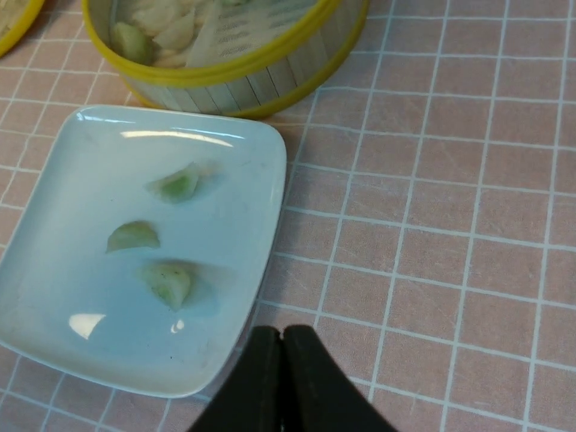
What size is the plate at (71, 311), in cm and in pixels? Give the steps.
Real size ~ 23.6 cm
Edges: (90, 380), (185, 113)
Size in pixels = sqrt((185 - 90)**2 + (380 - 113)**2) = 283 px
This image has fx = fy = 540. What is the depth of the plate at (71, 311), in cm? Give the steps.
Distance = focal length * real size / size in pixels = 540 * 23.6 / 283 = 45.0 cm
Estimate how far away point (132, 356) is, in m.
0.423
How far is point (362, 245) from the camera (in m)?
0.406
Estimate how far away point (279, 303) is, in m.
0.407
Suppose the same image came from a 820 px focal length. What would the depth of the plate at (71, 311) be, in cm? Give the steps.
Distance = focal length * real size / size in pixels = 820 * 23.6 / 283 = 68.4 cm
